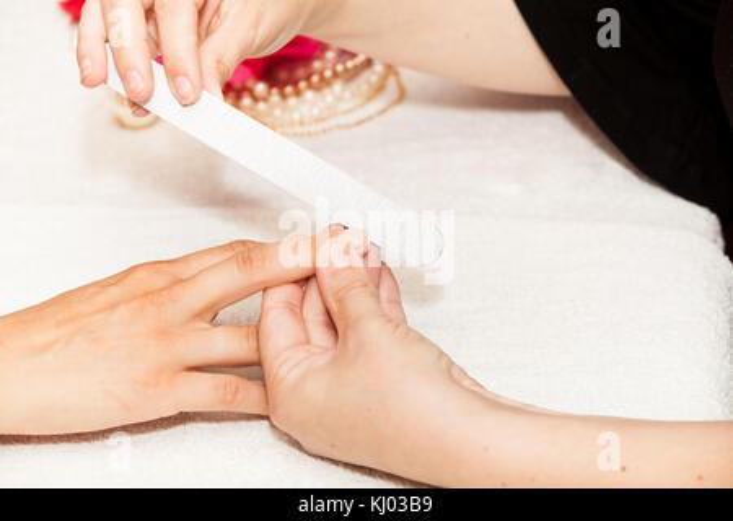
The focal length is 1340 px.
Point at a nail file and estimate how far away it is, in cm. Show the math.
Position in the image: (264, 153)
Edges: (108, 62), (401, 209)
Size in the image = sqrt((401 - 108)**2 + (209 - 62)**2) = 328 px
Real size ~ 15.0 cm
Distance from the camera = focal length * real size / size in the image = 1340 * 15.0 / 328 = 61.3 cm
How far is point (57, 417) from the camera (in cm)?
59.6
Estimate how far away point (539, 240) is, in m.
0.69
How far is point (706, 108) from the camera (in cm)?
73.8
